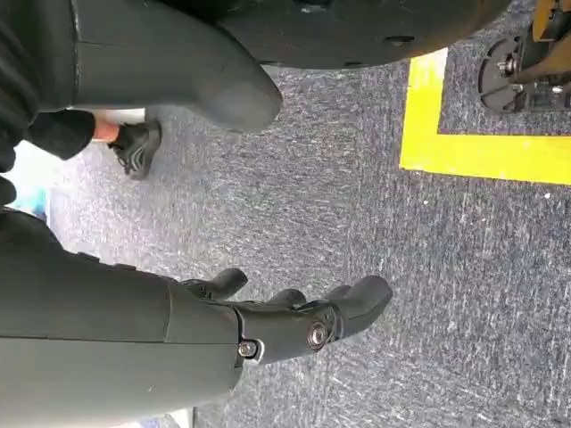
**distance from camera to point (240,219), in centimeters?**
approx. 94.0 centimeters

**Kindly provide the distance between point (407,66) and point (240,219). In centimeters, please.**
approx. 50.9 centimeters

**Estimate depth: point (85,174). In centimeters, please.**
approx. 161.9 centimeters

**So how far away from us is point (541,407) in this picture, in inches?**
approx. 20.8 inches

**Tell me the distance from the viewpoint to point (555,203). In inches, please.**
approx. 19.5 inches

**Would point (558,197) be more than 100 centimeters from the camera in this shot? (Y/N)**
N

